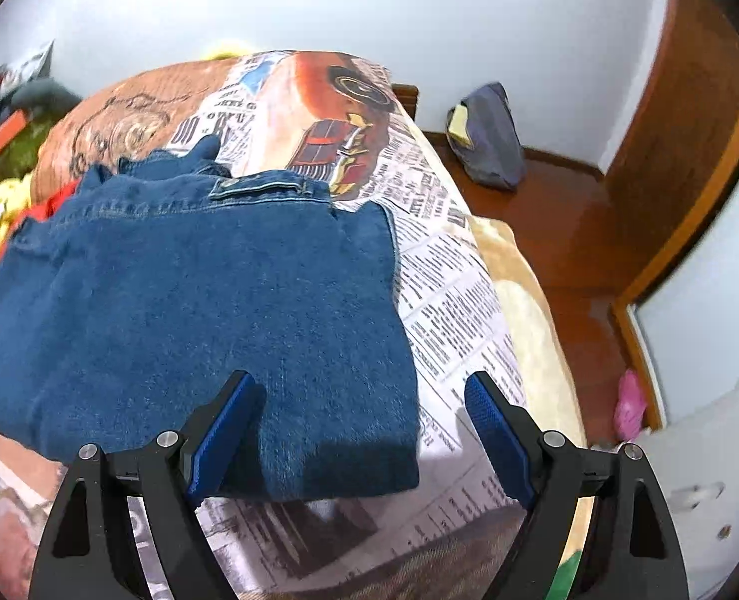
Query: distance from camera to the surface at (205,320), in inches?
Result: 5.3
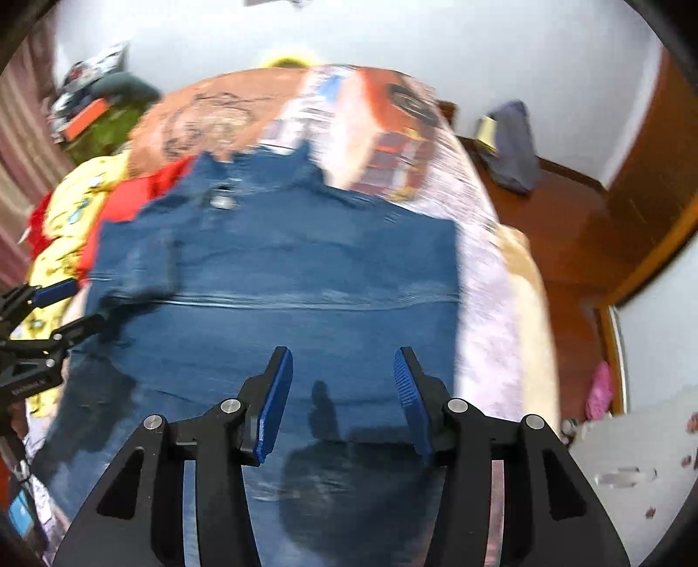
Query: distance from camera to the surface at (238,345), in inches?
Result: 7.9
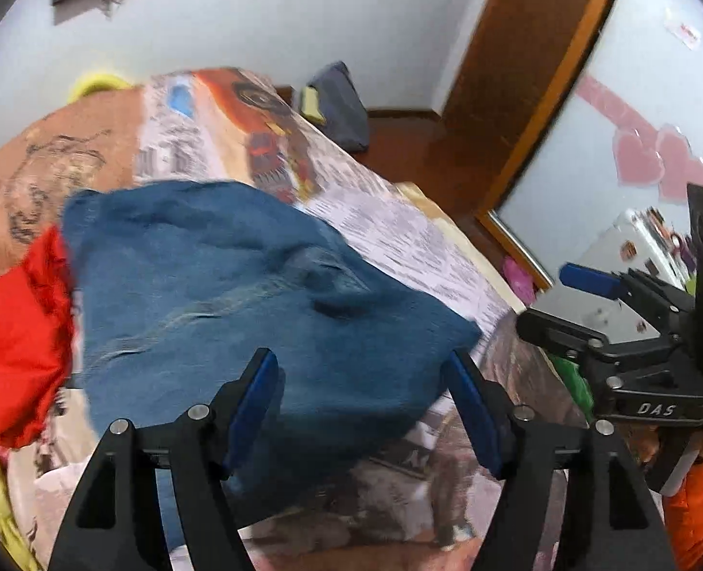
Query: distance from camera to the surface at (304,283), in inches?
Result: 7.1
